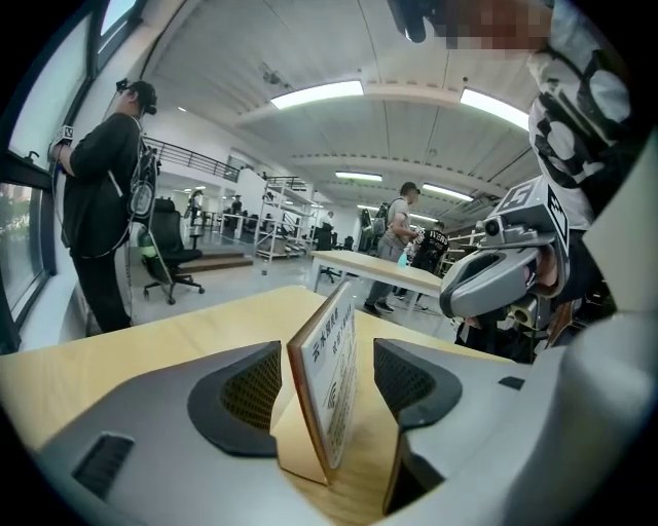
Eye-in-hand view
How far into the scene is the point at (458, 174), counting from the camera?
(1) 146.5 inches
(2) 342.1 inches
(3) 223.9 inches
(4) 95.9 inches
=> (4)
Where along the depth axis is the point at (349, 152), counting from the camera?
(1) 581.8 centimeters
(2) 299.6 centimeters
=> (2)
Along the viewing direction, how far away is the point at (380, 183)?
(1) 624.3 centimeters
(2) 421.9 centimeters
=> (2)
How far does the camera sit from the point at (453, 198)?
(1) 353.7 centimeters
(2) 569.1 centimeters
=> (1)
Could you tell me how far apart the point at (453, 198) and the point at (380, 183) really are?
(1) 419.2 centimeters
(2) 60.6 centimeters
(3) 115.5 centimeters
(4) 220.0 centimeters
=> (4)
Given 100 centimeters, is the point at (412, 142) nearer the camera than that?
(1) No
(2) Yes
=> (1)
